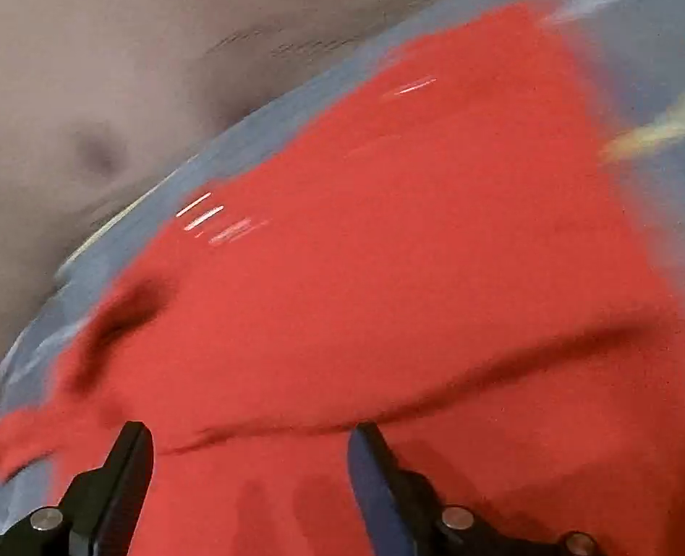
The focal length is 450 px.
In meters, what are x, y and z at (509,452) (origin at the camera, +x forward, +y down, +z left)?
(0.114, 0.047, -0.050)

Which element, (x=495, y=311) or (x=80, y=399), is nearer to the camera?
(x=495, y=311)

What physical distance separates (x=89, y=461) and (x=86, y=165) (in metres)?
0.30

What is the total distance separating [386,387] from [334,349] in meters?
0.03

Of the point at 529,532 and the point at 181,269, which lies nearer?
the point at 529,532

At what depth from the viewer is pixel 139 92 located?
336 mm

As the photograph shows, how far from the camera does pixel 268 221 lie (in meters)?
0.27

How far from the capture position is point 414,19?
287 millimetres

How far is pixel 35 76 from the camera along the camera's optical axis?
0.30 m

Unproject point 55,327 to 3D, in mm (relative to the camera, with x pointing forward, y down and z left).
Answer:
(466, 58, 352)

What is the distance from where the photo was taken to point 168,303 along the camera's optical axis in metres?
0.29

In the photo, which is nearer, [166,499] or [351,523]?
[351,523]

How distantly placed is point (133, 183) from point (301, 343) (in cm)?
33.7

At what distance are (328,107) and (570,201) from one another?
21.1cm

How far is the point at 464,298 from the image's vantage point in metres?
0.15

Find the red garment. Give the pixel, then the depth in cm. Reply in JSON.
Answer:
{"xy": [394, 259], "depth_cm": 18.0}

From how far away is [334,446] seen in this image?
0.15 m

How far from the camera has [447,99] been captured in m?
0.21
